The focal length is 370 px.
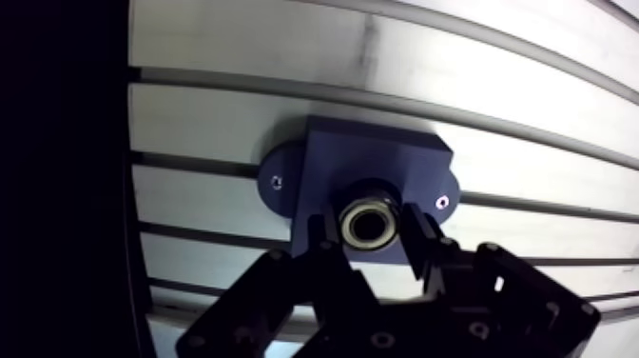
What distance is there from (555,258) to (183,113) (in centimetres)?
30.3

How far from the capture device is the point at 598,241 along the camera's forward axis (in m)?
0.24

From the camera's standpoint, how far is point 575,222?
0.23 m

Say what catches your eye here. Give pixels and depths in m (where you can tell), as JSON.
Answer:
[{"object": "dark blue housing", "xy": [376, 162], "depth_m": 0.178}, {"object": "steel ring bearing", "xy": [368, 221]}]

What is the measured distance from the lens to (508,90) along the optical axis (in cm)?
18.3

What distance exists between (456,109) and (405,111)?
0.03 meters

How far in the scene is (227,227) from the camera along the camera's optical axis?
224mm

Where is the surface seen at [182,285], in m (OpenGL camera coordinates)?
(-0.091, -0.076, -0.253)

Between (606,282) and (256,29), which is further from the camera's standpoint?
(606,282)

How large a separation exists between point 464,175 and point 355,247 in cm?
8.6

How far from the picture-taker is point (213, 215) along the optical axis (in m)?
0.22

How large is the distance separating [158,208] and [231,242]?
0.171 feet

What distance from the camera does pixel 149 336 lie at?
0.26 metres

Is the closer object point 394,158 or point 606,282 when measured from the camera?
point 394,158

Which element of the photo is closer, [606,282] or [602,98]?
[602,98]

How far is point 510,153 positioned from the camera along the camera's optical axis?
0.664 ft

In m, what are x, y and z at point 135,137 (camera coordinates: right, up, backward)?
(-0.098, 0.026, -0.193)

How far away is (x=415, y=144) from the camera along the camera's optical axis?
0.581ft
